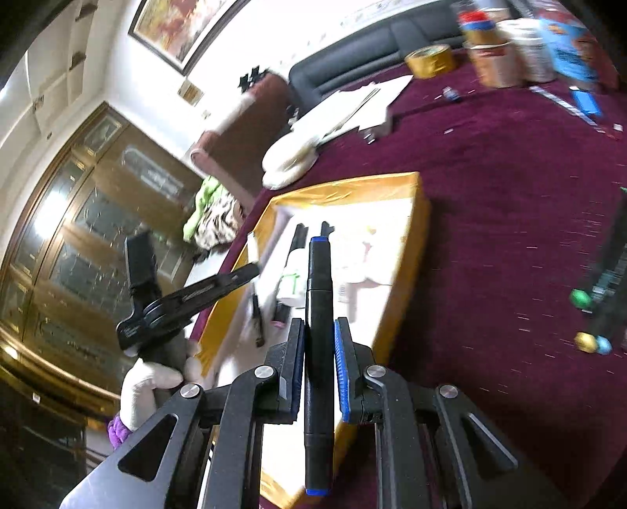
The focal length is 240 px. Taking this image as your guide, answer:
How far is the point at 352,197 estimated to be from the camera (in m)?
0.273

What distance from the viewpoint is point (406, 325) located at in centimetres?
18.2

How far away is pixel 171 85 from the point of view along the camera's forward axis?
5.392 ft

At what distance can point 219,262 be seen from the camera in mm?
2309

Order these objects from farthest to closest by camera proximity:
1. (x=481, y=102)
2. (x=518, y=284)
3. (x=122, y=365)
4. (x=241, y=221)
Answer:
(x=122, y=365), (x=241, y=221), (x=481, y=102), (x=518, y=284)

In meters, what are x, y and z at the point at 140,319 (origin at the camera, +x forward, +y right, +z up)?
(0.169, -0.156, -0.048)

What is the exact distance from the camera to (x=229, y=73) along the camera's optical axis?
1.505 metres

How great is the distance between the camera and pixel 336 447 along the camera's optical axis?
130 mm

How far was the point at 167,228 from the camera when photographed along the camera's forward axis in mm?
2660

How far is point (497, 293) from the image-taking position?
14.4 centimetres

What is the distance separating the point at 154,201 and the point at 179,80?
154.0 centimetres

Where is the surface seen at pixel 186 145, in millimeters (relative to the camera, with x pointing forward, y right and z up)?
(2562, -1700, 1578)

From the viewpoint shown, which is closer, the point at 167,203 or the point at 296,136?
the point at 296,136

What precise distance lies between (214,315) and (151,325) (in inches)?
5.03

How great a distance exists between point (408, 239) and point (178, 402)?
0.177m

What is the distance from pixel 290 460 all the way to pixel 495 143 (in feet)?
1.310

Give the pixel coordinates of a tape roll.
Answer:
[431, 58]

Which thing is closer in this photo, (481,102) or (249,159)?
(481,102)
